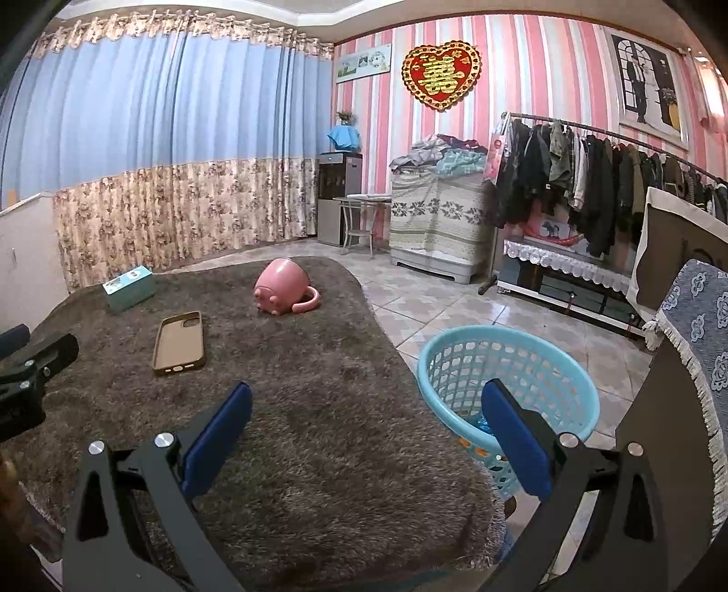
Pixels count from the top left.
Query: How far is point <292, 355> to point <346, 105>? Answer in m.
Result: 3.30 m
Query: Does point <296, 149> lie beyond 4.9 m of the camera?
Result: no
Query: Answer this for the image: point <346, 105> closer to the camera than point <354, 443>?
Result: no
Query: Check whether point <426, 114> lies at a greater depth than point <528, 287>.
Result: yes
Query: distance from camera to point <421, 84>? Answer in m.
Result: 2.10 m
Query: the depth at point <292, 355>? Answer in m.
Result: 0.33 m
